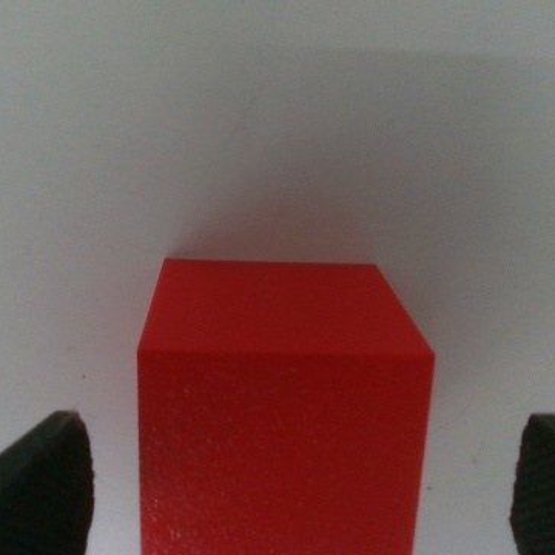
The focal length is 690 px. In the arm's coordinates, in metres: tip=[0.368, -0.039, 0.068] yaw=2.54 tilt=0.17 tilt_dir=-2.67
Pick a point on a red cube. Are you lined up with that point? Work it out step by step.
Red cube: at (284, 417)
Going straight down, the gripper lands at: (301, 469)
Gap right in the image ≈ -0.003 m
Gap up in the image ≈ 0.012 m
Image right, in the arm's axes = (cos(yaw), sin(yaw)) = (cos(2.54), sin(2.54)) = (-0.824, 0.566)
Image up, in the arm's axes = (-sin(yaw), cos(yaw)) = (-0.566, -0.824)
Move = gap right × image right + gap up × image up = -0.003 × (-0.824, 0.566) + 0.012 × (-0.566, -0.824) = (-0.004, -0.012) m
Goal = tip + move = (0.368, -0.039) + (-0.004, -0.012) = (0.364, -0.051) m
Distance to move = √((-0.004)² + (-0.012)²) = 0.013 m
Lined up (within 0.02 m)? 0.013 < 0.02, so yes
